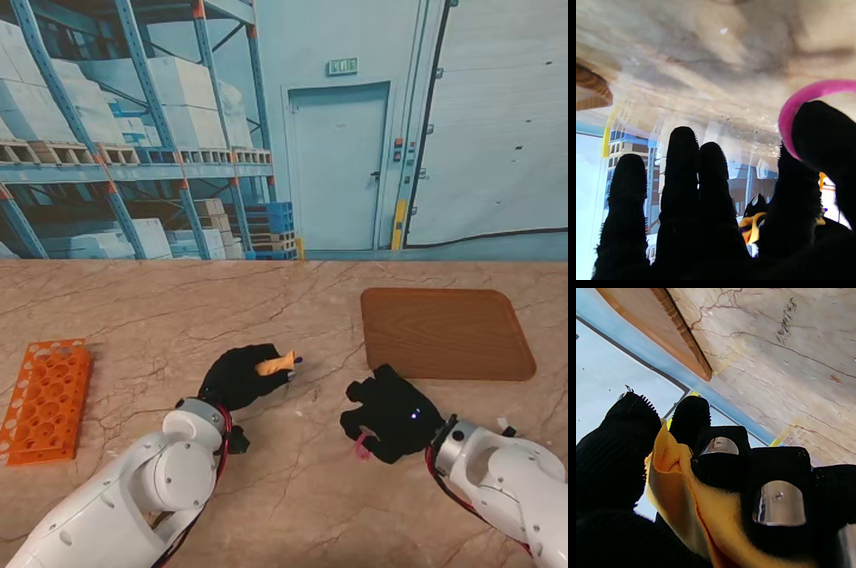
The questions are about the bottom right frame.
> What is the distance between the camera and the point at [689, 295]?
0.222m
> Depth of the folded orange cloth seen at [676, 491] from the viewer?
0.092m
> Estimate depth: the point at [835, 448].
0.266m
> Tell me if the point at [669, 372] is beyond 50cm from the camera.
Yes
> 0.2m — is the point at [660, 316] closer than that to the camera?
No
